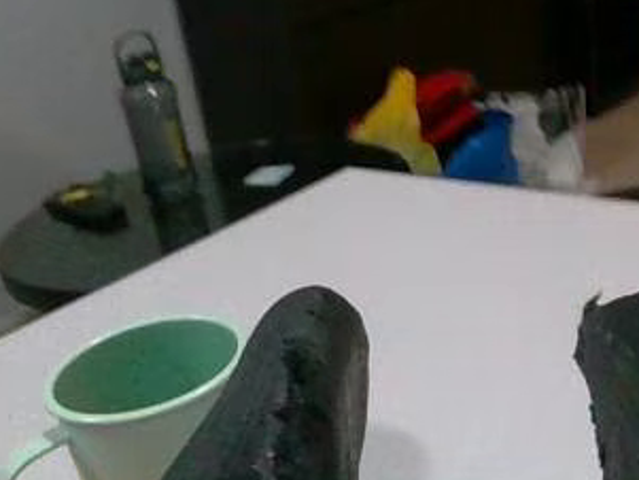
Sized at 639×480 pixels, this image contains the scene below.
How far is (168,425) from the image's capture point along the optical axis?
1.094 ft

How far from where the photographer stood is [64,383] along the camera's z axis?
1.241 feet

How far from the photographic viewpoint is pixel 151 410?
1.084ft

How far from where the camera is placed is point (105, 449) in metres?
0.334

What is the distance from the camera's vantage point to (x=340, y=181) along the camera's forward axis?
0.820m

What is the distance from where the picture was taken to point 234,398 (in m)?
0.075

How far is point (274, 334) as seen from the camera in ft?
0.277
